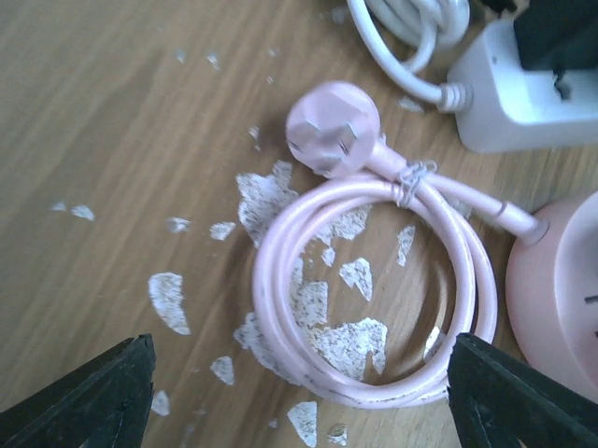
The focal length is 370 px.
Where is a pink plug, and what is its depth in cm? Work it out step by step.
Location: (333, 125)
Endpoints: (303, 163), (379, 120)
Apparent span = sqrt((379 - 303)**2 + (163 - 120)**2) = 87 px
Physical span ~ 3.5 cm
Distance = focal length * physical span / apparent span = 370 * 3.5 / 87 = 14.9 cm
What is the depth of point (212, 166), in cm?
16.3
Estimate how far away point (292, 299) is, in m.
0.15
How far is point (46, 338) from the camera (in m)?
0.14
